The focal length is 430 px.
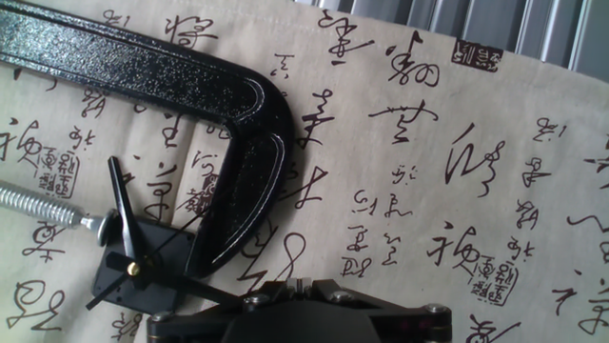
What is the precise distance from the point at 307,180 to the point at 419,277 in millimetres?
97

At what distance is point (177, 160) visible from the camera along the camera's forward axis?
29.0cm

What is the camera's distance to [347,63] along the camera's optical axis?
0.294 metres

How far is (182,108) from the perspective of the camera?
10.99 inches

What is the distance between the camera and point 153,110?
0.292 metres

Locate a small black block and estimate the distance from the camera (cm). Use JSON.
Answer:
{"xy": [133, 276], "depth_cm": 25.4}

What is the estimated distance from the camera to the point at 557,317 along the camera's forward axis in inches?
11.12

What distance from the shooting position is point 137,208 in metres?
0.285

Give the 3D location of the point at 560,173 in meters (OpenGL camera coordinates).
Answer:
(0.170, -0.004, -0.290)

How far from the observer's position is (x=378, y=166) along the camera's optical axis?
28.9 cm

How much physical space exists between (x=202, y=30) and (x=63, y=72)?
92 millimetres

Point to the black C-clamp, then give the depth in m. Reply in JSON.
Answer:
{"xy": [238, 143], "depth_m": 0.274}

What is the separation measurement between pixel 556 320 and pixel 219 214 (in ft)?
0.752

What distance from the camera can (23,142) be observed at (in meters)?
0.289

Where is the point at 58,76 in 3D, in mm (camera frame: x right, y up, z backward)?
(-158, 58, -274)

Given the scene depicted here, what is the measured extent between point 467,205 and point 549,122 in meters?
0.079
